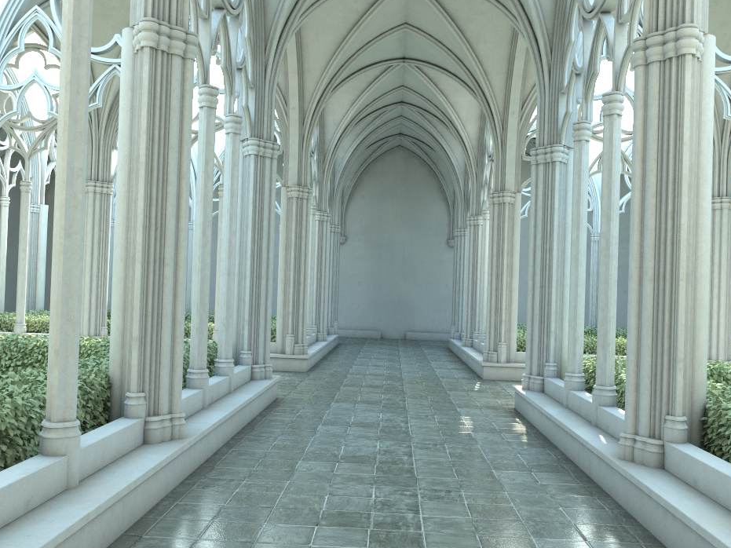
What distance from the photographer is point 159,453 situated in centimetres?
568

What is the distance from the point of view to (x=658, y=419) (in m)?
5.92

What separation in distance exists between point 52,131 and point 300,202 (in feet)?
19.8

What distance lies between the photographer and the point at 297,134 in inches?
604

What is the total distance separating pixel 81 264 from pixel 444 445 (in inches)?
193

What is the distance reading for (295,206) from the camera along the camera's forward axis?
15281mm

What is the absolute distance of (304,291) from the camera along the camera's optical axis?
15497mm

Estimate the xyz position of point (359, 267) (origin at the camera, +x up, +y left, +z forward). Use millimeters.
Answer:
(268, 257, 28154)

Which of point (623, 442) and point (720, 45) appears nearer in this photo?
point (623, 442)

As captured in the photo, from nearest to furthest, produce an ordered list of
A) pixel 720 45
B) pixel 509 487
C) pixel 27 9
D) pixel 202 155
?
pixel 509 487
pixel 202 155
pixel 27 9
pixel 720 45

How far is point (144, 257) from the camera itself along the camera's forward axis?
605 cm

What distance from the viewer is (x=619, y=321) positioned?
2770 cm

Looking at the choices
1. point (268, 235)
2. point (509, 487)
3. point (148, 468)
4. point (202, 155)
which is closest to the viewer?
point (148, 468)

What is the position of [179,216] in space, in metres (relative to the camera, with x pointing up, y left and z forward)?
(0.52, 1.69, 6.31)

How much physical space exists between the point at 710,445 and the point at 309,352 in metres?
10.7

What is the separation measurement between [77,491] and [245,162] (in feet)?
23.2

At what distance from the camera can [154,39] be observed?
607 cm

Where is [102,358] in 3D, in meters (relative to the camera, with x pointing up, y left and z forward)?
(-0.97, 3.01, 7.91)

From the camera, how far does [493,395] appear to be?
12.5 metres

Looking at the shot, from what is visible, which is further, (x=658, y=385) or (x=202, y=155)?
(x=202, y=155)

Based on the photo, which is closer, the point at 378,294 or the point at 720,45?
the point at 720,45

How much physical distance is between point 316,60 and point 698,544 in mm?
12575

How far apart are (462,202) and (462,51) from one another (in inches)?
344
